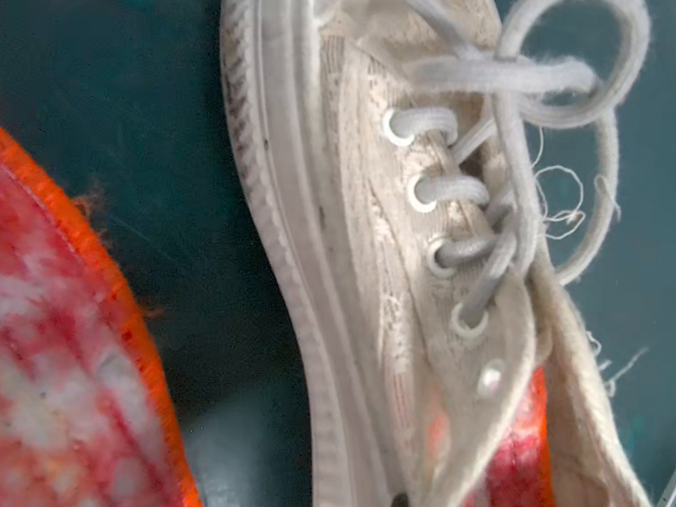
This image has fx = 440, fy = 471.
[request] Is the shoe at pixel (398, 217) in excess of 6.7 centimeters from the lens?
1: No
2: Yes
[reply] 2
[request] 10 centimeters — is pixel (238, 188) closer than that to the camera?
1: No
2: Yes
[reply] 1
[request] What is the distance between the camera and pixel (55, 394)?
1: 25.4 centimeters
2: 11.7 centimeters
3: 55.0 centimeters
[reply] 2
[request] Depth of pixel (353, 36) from the viewer?
1: 4.2 centimeters
2: 11.7 centimeters
3: 7.0 centimeters
[reply] 2
[request] Distance between pixel (1, 289) and pixel (238, 188) please
1: 12.2 centimeters
2: 46.3 centimeters
3: 6.2 centimeters
4: 23.7 centimeters
[reply] 3
